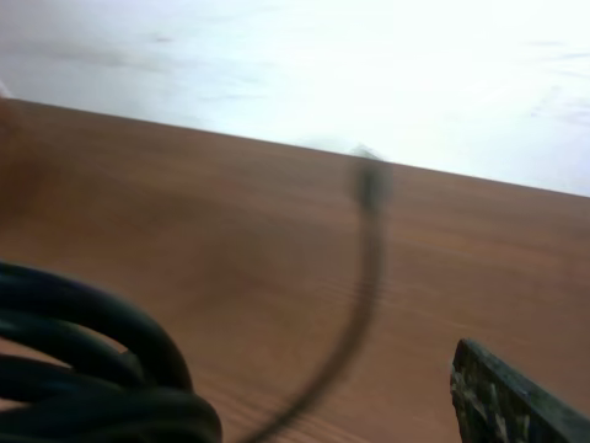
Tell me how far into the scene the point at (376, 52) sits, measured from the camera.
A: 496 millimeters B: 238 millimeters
A
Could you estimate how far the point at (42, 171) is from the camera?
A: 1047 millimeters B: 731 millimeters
B
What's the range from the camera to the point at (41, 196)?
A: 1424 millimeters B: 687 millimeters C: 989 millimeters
B
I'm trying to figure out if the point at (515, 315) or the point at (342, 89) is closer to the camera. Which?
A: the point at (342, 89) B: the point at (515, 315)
B
